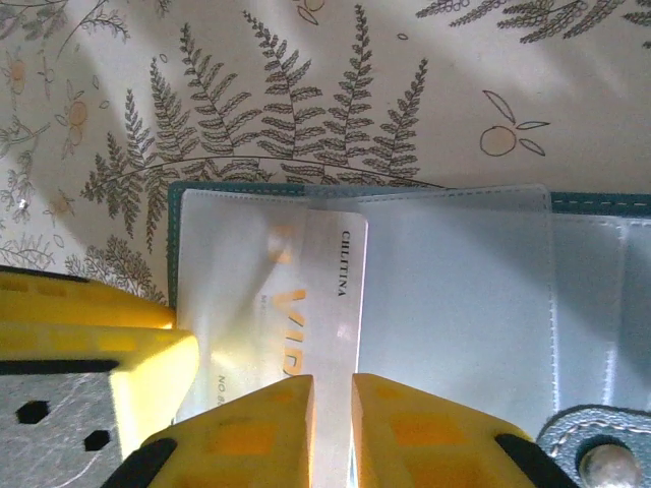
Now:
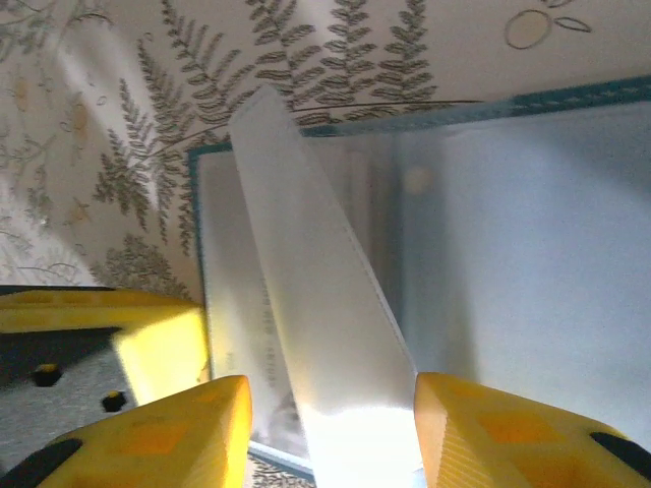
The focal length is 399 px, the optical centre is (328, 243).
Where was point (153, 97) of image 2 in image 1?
[158, 114]
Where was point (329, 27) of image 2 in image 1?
[335, 96]
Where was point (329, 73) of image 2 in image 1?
[329, 135]
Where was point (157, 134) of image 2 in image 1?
[157, 149]
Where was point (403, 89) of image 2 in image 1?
[391, 165]
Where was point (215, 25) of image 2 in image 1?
[230, 65]
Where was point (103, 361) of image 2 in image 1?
moved
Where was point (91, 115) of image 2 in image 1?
[91, 115]
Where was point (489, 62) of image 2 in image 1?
[464, 159]
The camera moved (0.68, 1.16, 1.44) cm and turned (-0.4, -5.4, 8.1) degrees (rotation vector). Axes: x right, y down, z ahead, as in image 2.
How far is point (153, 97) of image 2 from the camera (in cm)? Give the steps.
In image 1: (158, 114)
Lens distortion: small
With the camera's turn undone = (158, 114) rotated by (0.4, 5.4, -8.1) degrees = (185, 137)
Parallax in y = 137 − 97 = 40 px
Pixels from centre = 137 − 243 = -106 px
Depth = (focal length × move down − pixels from centre × move ahead) ÷ parallax = (399 × 1.16 − (-106) × 1.44) ÷ 40 = (462.84 − (-152.64)) ÷ 40 = 615.48 ÷ 40 = 15.4 cm
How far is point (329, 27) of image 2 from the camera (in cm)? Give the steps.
In image 1: (335, 96)
Lens distortion: small
With the camera's turn undone = (335, 96) rotated by (0.4, 5.4, -8.1) degrees = (352, 90)
Parallax in y = 90 − 27 = 63 px
Pixels from centre = 90 − 243 = -153 px
Depth = (focal length × move down − pixels from centre × move ahead) ÷ parallax = (399 × 1.16 − (-153) × 1.44) ÷ 63 = (462.84 − (-220.32)) ÷ 63 = 683.16 ÷ 63 = 10.8 cm
